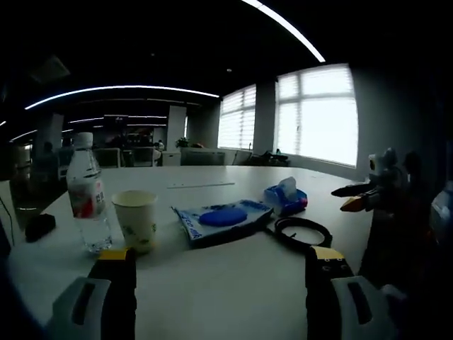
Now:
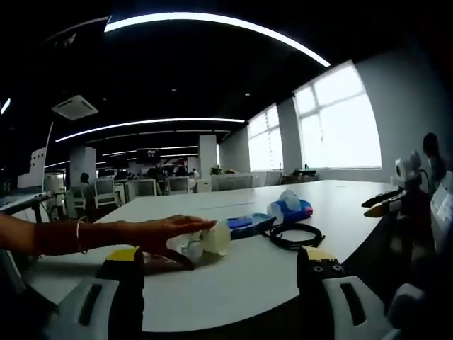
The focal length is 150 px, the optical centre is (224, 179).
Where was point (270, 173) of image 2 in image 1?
[239, 152]
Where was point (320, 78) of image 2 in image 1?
[309, 71]
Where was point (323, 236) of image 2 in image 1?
[331, 236]
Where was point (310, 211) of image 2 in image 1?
[305, 202]
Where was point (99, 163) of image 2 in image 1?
[65, 131]
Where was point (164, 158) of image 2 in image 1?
[131, 127]
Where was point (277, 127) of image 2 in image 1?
[253, 107]
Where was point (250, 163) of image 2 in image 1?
[219, 140]
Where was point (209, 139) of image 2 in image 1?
[179, 110]
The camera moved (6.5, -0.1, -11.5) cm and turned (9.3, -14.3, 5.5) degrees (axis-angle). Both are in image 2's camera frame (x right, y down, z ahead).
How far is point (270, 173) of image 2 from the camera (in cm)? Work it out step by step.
In image 1: (239, 152)
Lens distortion: small
Corrected for the turn = (239, 152) rotated by (-9.3, 14.3, -5.5) degrees = (276, 173)
Disparity in x = 276 - 270 = 6 px, too small to triangulate
Depth by eye ≈ 309.8 cm
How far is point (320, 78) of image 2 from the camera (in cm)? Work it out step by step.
In image 1: (309, 71)
Lens distortion: too large to triangulate
Depth by eye ≈ 201.2 cm
